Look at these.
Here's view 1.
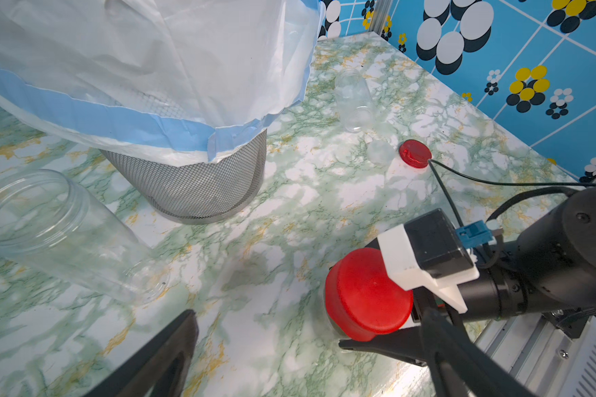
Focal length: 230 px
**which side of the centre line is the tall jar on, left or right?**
left

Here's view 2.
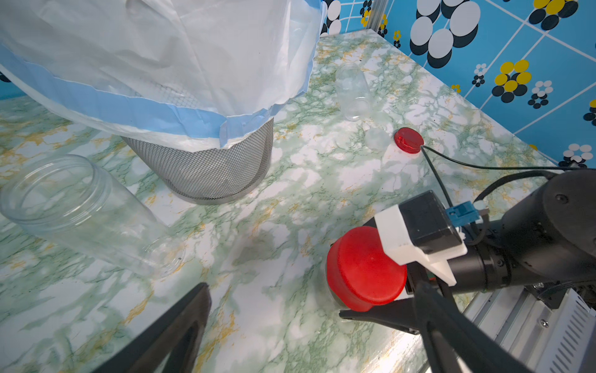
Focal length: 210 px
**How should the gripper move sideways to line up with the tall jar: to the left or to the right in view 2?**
left

